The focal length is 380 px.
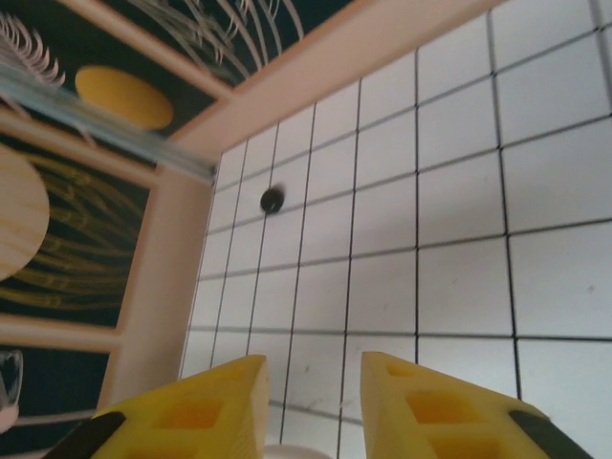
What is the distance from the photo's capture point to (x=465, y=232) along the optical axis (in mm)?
410

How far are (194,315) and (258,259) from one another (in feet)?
0.68

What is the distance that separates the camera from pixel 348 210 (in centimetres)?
54.3

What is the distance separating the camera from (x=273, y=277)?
0.62 metres

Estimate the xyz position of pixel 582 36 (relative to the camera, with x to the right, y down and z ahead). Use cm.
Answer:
(28.3, -20.1, 38.2)

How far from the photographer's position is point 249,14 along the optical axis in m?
0.53

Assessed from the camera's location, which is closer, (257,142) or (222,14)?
(222,14)

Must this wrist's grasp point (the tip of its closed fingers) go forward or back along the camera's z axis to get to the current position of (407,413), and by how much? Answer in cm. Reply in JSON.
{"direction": "back", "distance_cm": 3.0}

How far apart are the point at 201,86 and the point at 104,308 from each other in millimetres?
461

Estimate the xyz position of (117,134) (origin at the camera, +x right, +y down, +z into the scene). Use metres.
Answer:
(-0.398, -0.209, 0.792)

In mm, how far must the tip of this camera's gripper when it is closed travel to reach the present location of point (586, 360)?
318

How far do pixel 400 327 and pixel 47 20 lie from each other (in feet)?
2.21

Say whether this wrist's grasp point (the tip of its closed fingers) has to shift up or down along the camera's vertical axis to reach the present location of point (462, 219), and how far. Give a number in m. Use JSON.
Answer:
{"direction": "up", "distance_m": 0.050}

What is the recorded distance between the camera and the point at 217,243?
776 mm

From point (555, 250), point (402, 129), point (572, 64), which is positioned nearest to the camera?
point (555, 250)

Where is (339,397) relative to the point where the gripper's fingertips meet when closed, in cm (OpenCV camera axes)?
(4.0, 16.6, 36.7)

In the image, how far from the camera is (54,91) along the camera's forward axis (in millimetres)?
709

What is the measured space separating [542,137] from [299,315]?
37.2cm

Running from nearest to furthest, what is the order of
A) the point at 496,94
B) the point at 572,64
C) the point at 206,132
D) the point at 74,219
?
the point at 572,64
the point at 496,94
the point at 74,219
the point at 206,132

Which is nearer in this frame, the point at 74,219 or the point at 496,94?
the point at 496,94

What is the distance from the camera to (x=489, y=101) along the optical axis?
1.428 ft

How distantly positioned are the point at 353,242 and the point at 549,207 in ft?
0.77

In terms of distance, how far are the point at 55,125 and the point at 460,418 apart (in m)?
0.87

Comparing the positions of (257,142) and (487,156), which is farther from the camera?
(257,142)

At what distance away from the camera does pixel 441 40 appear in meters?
0.51

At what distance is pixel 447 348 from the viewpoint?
38.7cm

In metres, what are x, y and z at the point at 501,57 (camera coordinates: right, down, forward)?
(0.230, -0.207, 0.440)
